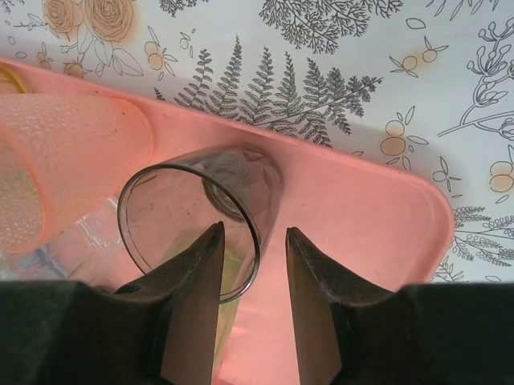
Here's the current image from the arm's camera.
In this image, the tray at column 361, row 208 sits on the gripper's right.
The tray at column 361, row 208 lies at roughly 193 mm from the camera.
